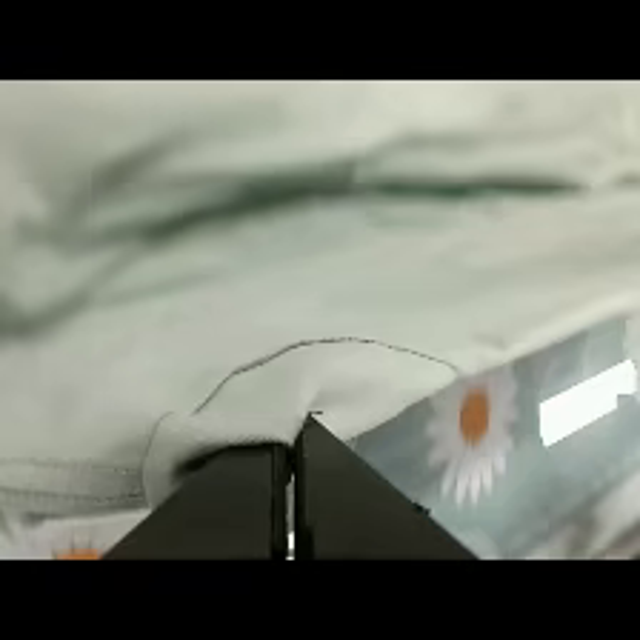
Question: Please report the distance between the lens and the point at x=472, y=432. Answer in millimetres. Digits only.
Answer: 507

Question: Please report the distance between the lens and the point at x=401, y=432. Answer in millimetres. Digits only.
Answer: 453

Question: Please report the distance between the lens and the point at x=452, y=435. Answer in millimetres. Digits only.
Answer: 491

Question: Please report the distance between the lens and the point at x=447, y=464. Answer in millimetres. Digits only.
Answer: 489

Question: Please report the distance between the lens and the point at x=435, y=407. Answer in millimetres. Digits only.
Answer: 475

